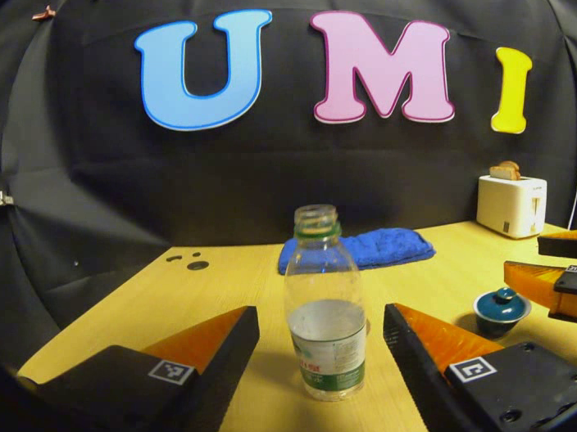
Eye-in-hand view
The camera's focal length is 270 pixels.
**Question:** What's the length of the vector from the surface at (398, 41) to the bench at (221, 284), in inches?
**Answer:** 28.6 in

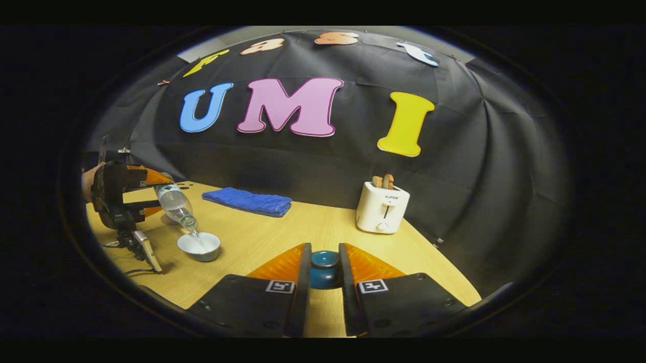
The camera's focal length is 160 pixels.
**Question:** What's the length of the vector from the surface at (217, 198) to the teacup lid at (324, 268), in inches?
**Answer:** 19.9 in

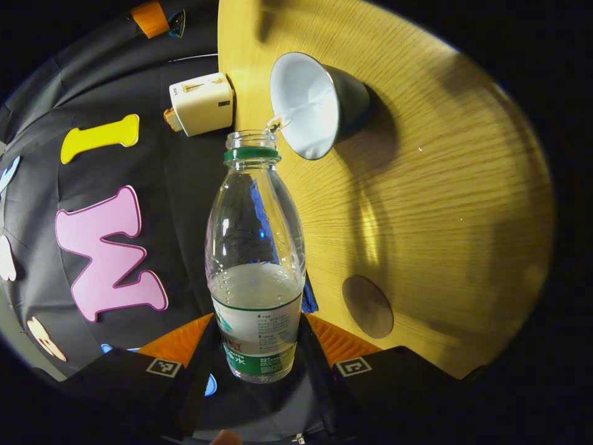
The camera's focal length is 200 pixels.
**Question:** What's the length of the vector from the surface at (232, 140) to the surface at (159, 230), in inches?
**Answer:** 17.4 in

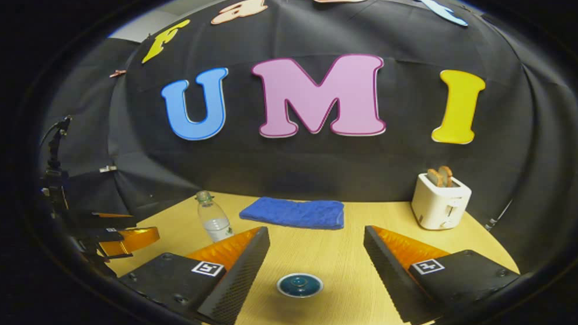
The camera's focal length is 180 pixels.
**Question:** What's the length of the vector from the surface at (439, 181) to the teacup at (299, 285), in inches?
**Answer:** 19.5 in

